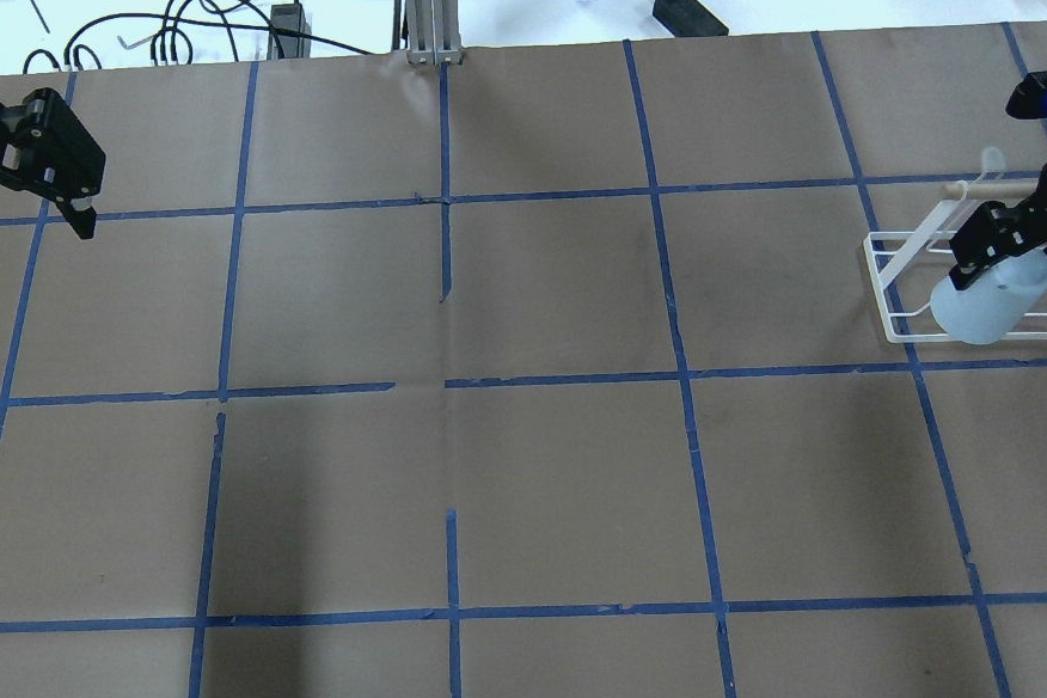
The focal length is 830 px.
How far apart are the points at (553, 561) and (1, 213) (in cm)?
77.3
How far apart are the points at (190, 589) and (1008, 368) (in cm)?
85.7
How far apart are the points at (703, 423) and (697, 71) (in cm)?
47.6
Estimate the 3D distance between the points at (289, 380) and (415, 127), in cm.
36.9
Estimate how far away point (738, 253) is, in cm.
93.2
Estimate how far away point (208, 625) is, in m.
0.80
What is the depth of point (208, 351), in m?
0.92
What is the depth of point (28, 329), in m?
0.94
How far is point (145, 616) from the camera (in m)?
0.80
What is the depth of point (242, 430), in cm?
87.4
